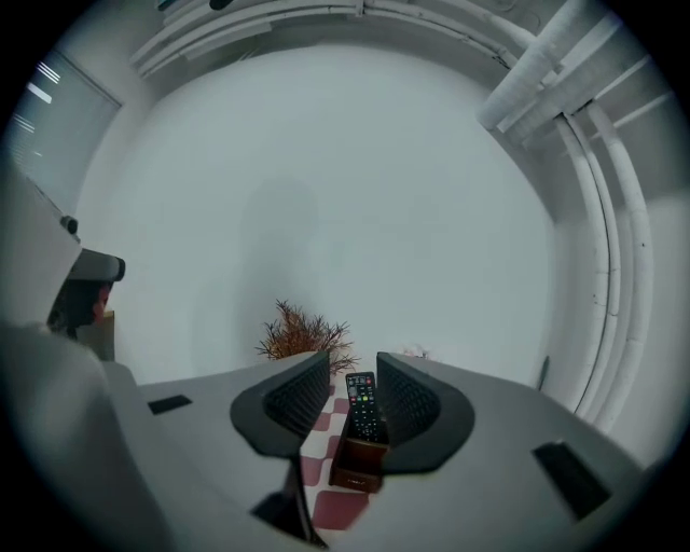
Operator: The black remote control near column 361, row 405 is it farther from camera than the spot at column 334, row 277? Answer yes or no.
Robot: no
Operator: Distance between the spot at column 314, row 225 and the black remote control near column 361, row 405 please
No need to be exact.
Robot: 19 inches
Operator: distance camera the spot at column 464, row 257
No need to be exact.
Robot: 19 inches
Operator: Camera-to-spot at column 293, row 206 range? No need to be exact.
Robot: 19 inches
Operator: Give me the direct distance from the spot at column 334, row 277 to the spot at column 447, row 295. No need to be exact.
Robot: 15 inches
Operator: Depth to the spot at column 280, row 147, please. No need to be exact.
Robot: 19 inches
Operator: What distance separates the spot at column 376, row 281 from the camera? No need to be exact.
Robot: 19 inches
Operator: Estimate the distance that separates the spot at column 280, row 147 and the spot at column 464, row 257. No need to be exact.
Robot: 30 inches
